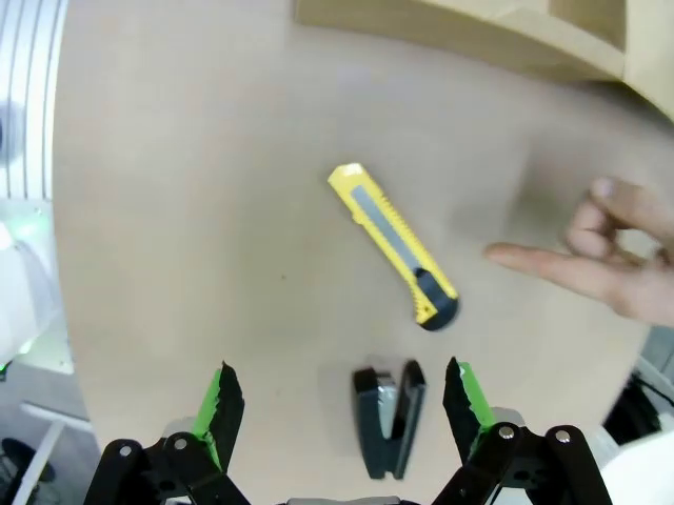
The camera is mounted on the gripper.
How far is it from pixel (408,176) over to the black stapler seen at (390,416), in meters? 0.187
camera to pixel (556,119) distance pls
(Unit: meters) 0.245
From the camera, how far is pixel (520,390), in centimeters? 33.2
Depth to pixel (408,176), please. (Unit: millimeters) 249
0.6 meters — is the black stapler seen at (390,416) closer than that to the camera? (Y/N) Y
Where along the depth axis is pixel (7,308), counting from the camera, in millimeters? 306
